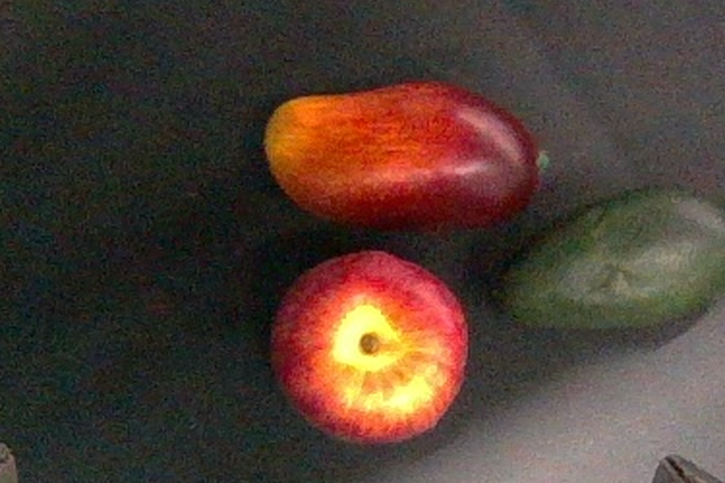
- length estimate for the red-orange oblong fruit at 405,153: 4.9 in
- distant one of the red-orange oblong fruit at 405,153, the red apple at 370,344: The red-orange oblong fruit
- the dark green fruit at 627,257 depth from viewpoint: 11.8 in
